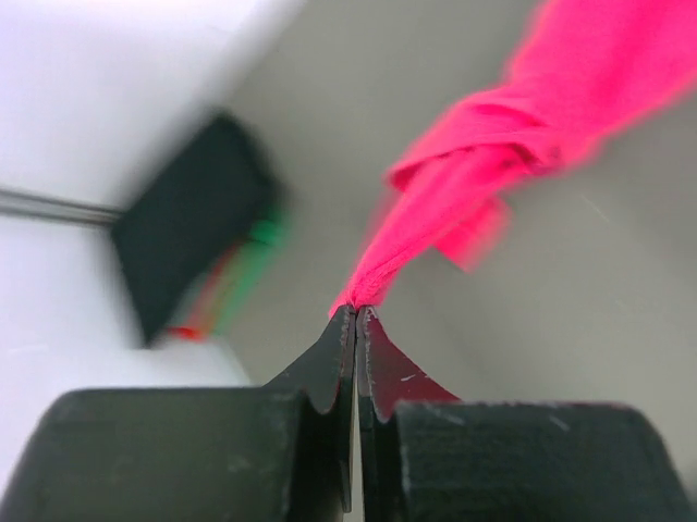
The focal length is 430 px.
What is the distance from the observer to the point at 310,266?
52.0 centimetres

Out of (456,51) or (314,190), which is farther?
(314,190)

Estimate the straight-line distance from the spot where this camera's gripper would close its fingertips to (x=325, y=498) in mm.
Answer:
88

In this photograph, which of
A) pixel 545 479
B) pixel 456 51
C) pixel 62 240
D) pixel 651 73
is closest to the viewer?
pixel 545 479

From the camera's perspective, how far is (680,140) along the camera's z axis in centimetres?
36.6

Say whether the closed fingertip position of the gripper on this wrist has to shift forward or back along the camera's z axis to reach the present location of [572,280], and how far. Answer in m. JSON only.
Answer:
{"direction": "forward", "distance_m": 0.249}

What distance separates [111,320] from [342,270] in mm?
332

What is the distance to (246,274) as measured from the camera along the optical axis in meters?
0.562

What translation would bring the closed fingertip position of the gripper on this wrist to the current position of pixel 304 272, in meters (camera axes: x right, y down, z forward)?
(-0.062, -0.006, 0.374)

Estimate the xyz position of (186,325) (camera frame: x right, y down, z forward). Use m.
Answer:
(-0.226, 0.087, 0.573)

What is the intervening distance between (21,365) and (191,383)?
201 millimetres

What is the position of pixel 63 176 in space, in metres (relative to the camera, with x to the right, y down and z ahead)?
(-0.410, -0.120, 0.594)

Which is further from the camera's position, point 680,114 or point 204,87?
point 204,87

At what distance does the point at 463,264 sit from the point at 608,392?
0.575 feet

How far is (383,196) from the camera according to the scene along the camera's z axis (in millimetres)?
482

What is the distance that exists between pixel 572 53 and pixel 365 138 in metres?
0.236

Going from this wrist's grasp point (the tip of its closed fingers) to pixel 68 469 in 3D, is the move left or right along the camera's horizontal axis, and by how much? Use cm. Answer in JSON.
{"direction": "left", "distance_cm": 2.2}

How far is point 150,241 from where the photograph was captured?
1.733 ft

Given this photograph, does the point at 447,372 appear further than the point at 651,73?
Yes

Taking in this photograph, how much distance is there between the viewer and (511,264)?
1.384ft

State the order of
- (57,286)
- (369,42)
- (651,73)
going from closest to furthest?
(651,73) < (369,42) < (57,286)

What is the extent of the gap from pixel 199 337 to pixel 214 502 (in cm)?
62.3

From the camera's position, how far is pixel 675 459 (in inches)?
14.20

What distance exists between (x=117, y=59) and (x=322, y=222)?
0.325 m

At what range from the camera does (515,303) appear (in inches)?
16.50

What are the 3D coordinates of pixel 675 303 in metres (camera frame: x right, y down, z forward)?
(0.278, 0.037, 0.364)

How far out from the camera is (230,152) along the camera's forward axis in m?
0.491
